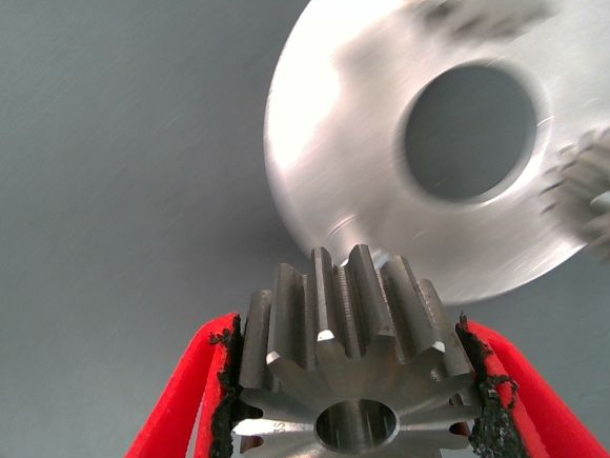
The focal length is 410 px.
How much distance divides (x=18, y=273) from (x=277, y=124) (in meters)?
0.124

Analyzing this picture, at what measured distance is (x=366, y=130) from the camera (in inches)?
5.55

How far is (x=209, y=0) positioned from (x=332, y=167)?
0.218 feet

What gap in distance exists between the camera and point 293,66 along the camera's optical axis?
132 mm

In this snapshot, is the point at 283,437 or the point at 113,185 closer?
the point at 283,437

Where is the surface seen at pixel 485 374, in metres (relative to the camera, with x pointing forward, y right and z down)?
(0.076, 0.034, 0.027)

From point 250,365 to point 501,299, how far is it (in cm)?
14.8

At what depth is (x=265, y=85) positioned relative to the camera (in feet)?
0.459

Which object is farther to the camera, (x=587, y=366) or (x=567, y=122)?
(x=587, y=366)

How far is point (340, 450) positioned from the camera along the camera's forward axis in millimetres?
82

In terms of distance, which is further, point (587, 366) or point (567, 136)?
point (587, 366)

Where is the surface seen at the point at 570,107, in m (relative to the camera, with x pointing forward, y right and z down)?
(0.142, 0.093, -0.042)

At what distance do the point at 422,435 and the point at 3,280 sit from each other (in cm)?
17.4

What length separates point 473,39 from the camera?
0.130m

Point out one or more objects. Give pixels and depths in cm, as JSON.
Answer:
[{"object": "larger gear", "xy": [358, 387], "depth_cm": 7.5}, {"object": "base plate", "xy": [345, 134], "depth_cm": 14.1}]

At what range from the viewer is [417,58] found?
0.132m

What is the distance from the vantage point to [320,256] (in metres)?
0.089

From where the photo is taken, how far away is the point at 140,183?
154 millimetres
